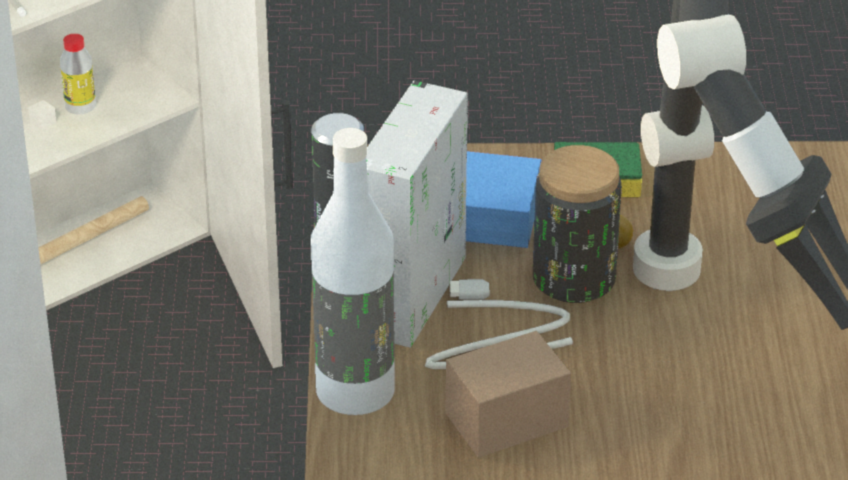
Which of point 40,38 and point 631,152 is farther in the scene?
point 40,38

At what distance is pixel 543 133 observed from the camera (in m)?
4.073

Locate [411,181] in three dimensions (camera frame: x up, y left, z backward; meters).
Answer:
(0.055, 0.012, -2.335)

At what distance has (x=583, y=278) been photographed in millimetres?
2488

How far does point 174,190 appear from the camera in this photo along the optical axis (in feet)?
12.786

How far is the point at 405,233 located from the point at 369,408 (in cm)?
17.1

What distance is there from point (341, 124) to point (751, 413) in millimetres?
508

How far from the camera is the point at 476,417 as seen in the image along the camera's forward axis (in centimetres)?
231.2

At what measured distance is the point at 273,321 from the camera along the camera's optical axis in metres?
3.563

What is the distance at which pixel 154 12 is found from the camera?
3.707 meters

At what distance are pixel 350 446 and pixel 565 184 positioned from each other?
33.5 centimetres

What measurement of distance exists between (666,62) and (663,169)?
42.8cm

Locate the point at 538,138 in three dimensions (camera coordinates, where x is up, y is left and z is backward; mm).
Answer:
(166, -187, -4062)

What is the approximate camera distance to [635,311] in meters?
2.505

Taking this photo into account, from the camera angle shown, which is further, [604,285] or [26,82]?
[26,82]

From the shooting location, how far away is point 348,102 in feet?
13.585

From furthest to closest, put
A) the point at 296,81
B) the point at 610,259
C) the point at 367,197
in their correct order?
the point at 296,81 > the point at 610,259 > the point at 367,197
